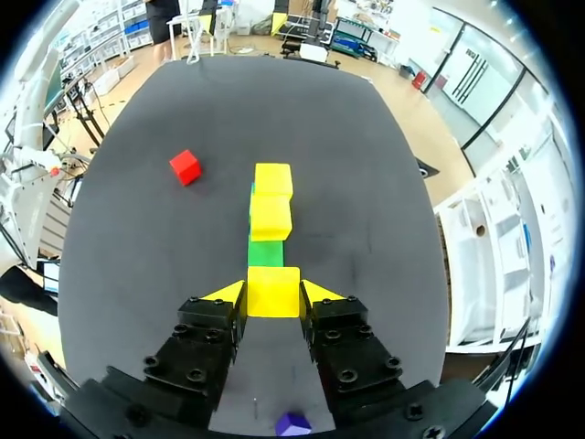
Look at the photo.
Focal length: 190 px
Does the point at (179, 133) or the point at (304, 58) sit farther from the camera? point at (304, 58)
What depth would a depth sensor at the camera report for the point at (181, 212) (inches)? Number only. 8.8
what depth is the point at (390, 68) at
I need it in inches. Number only. 106.2
